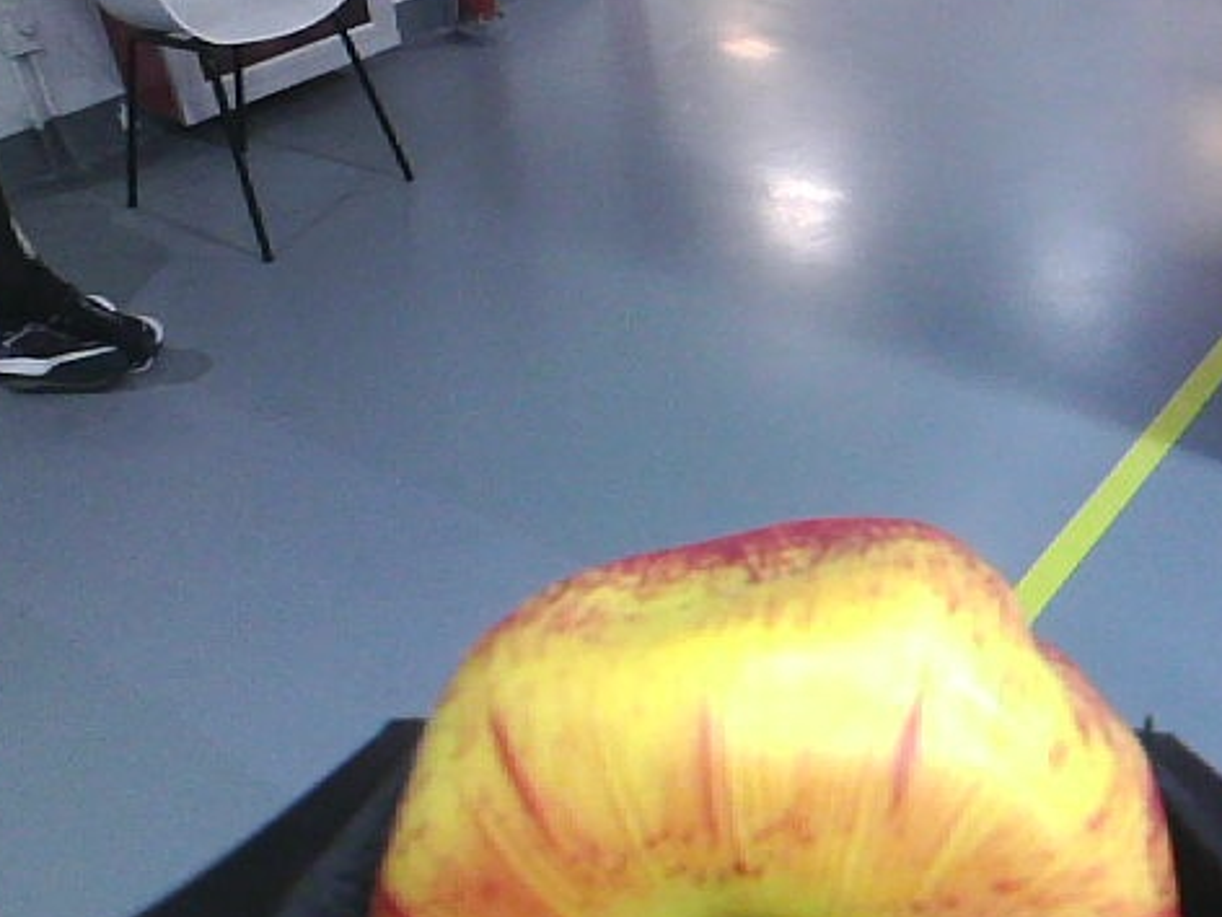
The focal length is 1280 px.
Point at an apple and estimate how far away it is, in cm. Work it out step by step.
Position in the image: (775, 863)
Edges: (392, 839), (1166, 839)
Size in the image = 1166 - 392 = 774 px
Actual size ~ 5.7 cm
Distance from the camera = focal length * actual size / size in the image = 1280 * 5.7 / 774 = 9.4 cm
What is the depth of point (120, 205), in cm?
301.0
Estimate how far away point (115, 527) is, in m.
2.043
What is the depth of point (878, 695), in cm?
8.9
